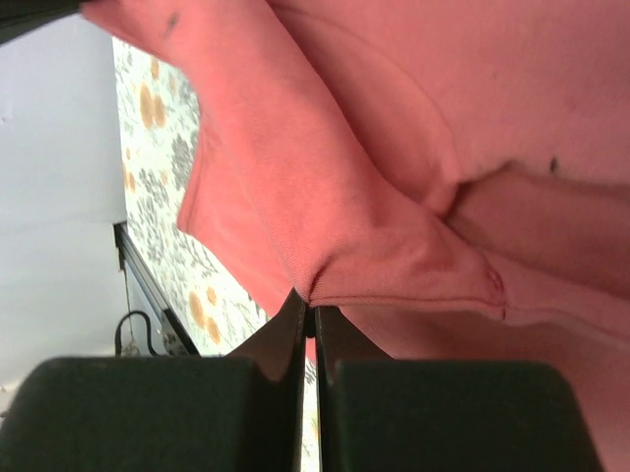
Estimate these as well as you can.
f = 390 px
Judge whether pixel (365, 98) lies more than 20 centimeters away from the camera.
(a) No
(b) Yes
a
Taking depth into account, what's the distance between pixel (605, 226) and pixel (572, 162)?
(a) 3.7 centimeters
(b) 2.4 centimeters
b
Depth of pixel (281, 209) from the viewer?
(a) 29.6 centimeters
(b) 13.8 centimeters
b
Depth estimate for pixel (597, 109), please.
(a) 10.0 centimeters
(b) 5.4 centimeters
a
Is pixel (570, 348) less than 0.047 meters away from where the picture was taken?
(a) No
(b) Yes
a
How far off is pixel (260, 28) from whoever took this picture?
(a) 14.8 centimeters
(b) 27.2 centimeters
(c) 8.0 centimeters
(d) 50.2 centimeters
a
